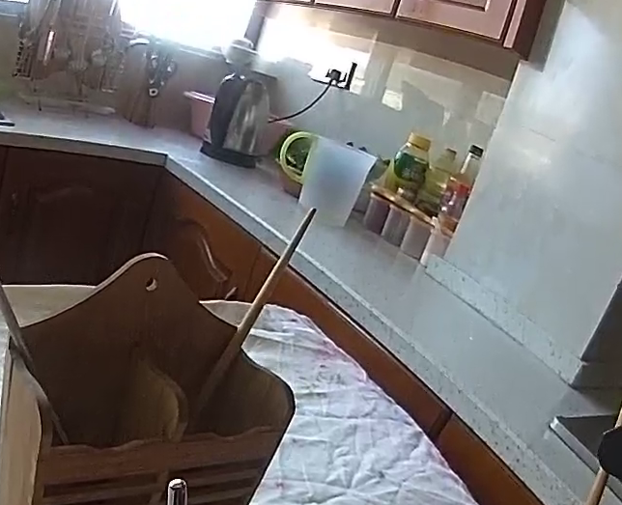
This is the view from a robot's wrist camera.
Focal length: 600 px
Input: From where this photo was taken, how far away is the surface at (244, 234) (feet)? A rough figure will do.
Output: The depth is 4 feet.
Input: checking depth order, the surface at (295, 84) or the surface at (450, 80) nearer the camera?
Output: It's the surface at (450, 80).
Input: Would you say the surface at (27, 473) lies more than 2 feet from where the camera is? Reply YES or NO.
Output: NO.
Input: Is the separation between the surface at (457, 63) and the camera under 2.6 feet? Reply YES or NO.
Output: NO.
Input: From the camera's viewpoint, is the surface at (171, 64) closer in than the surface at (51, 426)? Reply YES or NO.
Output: NO.
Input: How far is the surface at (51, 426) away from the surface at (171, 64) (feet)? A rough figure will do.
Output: Around 5 feet, point to point.
